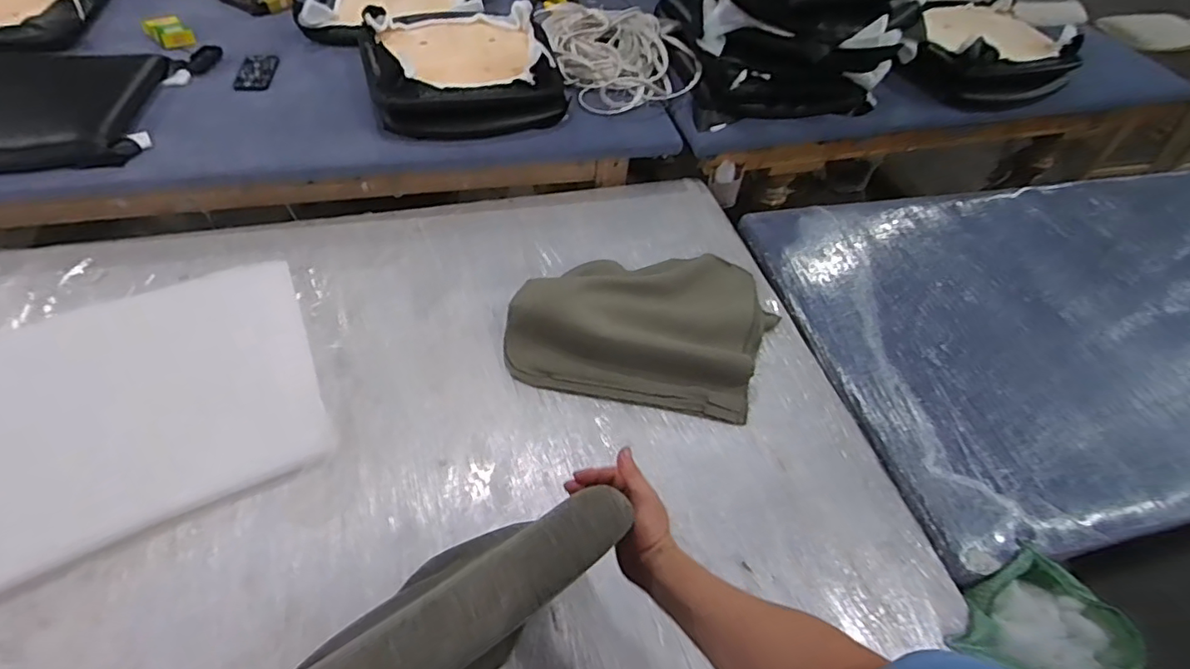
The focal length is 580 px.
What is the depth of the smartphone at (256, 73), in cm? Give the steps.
Opposite edges: (234, 89), (279, 57)
True span across the line of sight ≈ 14.1 cm
Apparent span = sqrt((279 - 234)^2 + (89 - 57)^2) = 55 px
Depth = focal length * true span / apparent span = 580 * 14.1 / 55 = 148.7 cm
